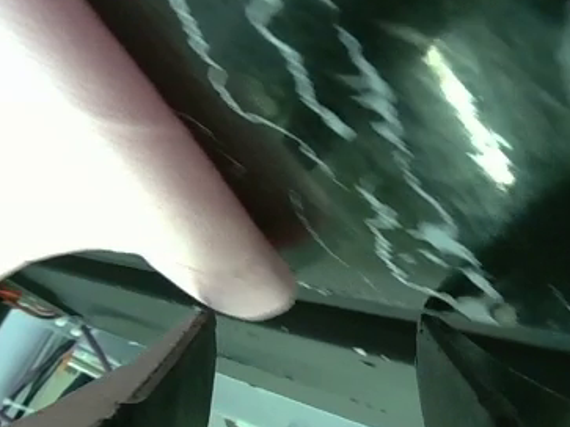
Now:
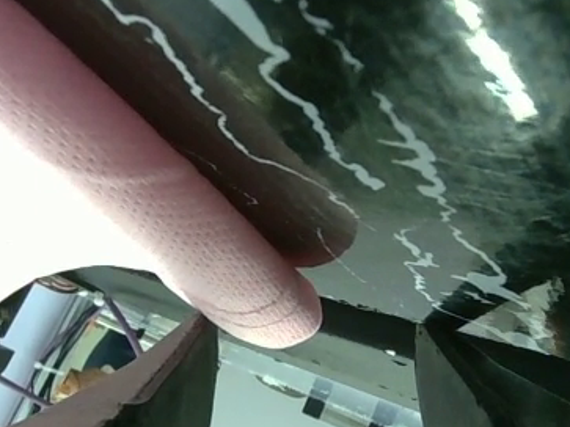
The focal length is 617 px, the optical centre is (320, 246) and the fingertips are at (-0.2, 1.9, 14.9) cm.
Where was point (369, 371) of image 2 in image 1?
[340, 381]
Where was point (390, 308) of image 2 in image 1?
[359, 289]
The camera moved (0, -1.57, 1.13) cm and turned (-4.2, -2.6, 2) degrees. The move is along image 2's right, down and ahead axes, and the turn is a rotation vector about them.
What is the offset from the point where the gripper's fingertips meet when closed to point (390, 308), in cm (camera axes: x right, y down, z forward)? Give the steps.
Match in image 1: (359, 289)
Lens distortion: small
Without the rotation = (359, 289) rotated by (4.2, 2.6, -2) degrees = (388, 242)
Parallax in y = 242 - 308 = -66 px
Pixels from centre = 242 - 246 = -4 px
Depth = (focal length * move down - pixels from centre * move ahead) / parallax = (617 * (-1.57) - (-4) * 1.13) / (-66) = (-968.69 - (-4.52)) / (-66) = -964.17 / (-66) = 14.6 cm
Right of the camera = (x - centre x) * depth / focal length = (390 - 320) * 14.6 / 617 = 1.7 cm
Down from the camera = (y - centre y) * depth / focal length = (308 - 246) * 14.6 / 617 = 1.5 cm
From the fingertips = (right, down, depth) - fingertips = (1.7, 1.5, 14.6) - (-0.2, 1.9, 14.9) = (1.9, -0.4, -0.3) cm
Would closing now pinch that exact spot? yes
